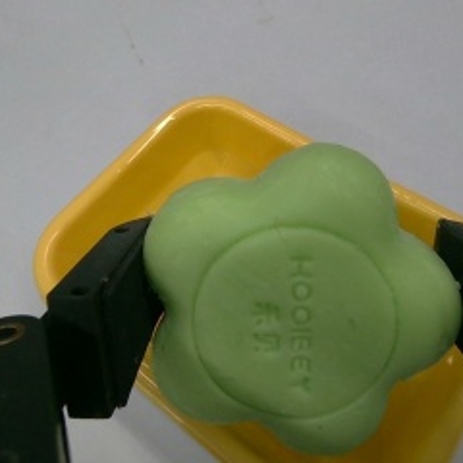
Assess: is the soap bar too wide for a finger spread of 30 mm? yep
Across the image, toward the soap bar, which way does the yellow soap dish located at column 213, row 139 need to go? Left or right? right
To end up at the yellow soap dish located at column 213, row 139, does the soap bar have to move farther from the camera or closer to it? farther
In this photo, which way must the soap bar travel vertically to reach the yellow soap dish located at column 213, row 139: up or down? up
